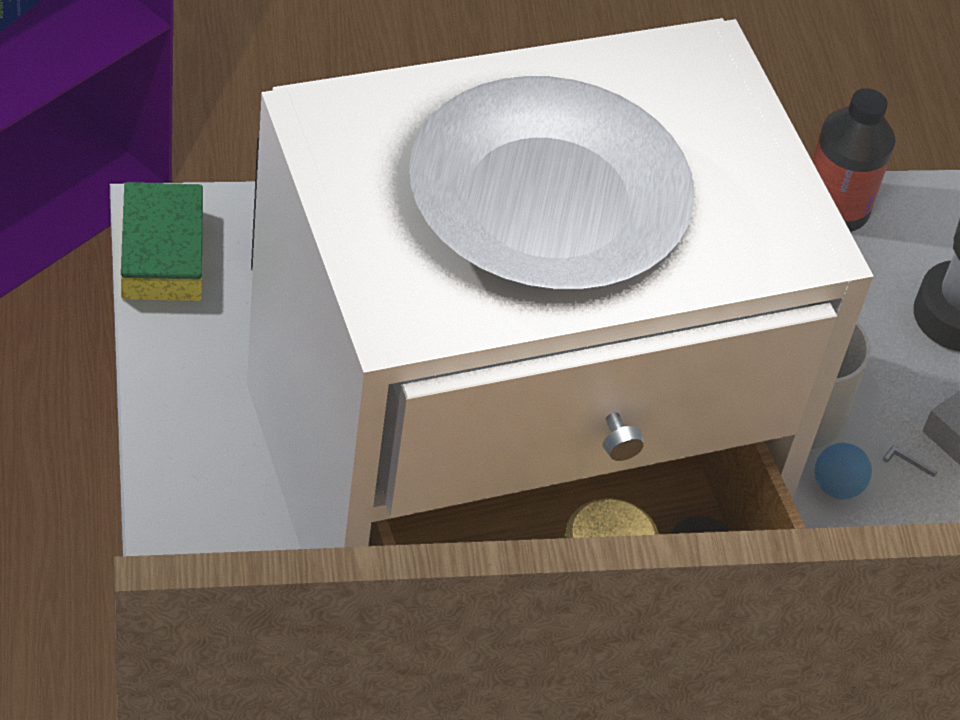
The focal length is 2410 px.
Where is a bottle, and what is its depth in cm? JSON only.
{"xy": [855, 155], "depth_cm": 199.7}
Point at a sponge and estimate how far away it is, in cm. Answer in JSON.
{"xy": [162, 241], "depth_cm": 193.7}
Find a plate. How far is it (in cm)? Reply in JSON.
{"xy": [552, 182], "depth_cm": 161.6}
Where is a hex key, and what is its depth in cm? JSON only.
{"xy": [908, 459], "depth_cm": 191.9}
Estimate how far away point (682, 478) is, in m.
1.862
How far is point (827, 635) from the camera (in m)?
1.276
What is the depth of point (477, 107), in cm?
163.5
